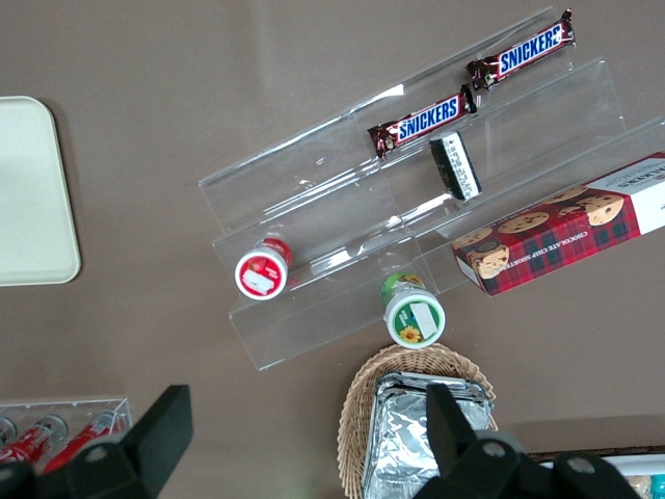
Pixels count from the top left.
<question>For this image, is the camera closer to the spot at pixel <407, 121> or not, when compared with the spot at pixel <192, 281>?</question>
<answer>Yep</answer>
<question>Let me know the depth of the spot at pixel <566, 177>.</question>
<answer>Approximately 21.8 inches.</answer>
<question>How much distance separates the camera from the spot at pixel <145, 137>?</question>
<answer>Depth: 21.8 inches.</answer>
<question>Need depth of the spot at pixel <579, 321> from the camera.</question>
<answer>Depth: 24.1 inches.</answer>
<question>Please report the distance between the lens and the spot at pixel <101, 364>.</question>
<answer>The depth is 25.1 inches.</answer>
